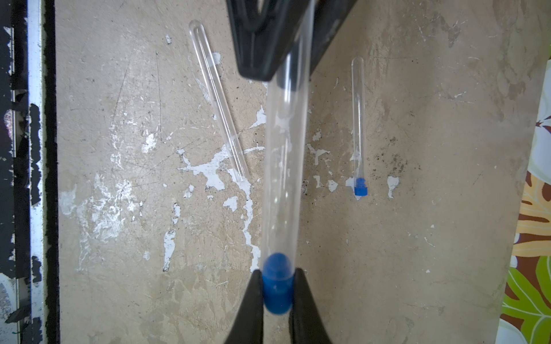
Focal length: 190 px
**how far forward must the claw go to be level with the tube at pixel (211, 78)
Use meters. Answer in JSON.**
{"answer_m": 0.153}

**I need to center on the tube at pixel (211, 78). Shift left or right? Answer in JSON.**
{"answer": "left"}

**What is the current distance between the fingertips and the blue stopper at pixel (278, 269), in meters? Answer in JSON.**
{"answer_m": 0.020}

